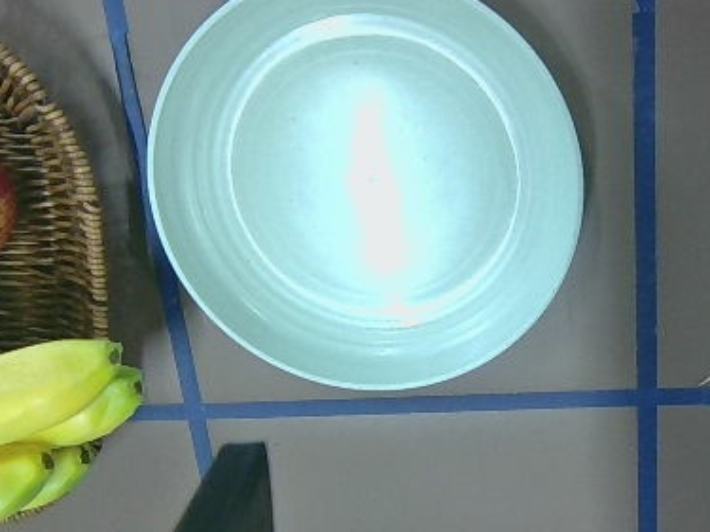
Give the two-axis move, ignoring depth, that centers the gripper on the plate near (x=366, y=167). No need to be exact.
Answer:
7 cm to the left; 2 cm up
From this vantage point, how far off is the plate? No need to be exact.
Answer:
41 cm
